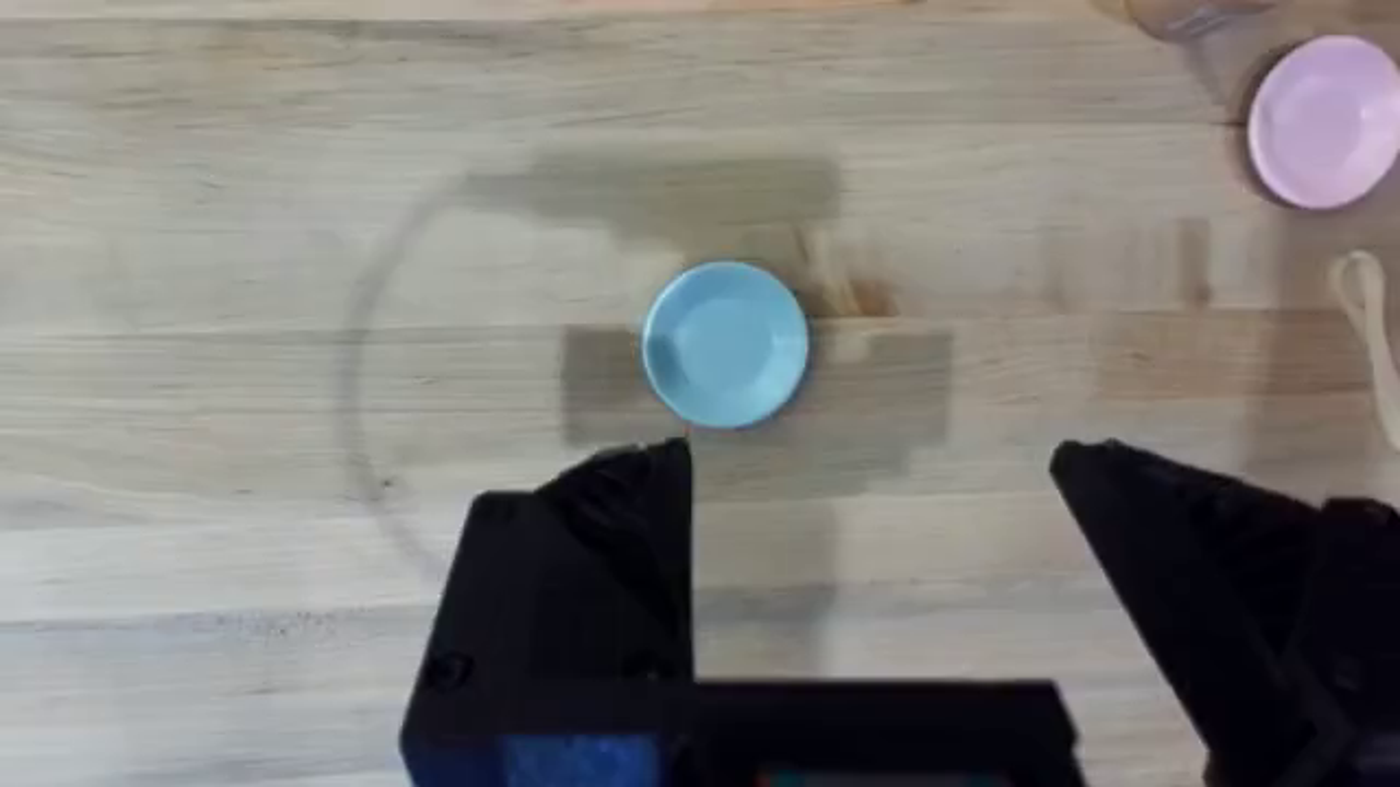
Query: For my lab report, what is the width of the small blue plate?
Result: 8.2 cm.
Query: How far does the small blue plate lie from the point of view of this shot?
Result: 38.7 cm.
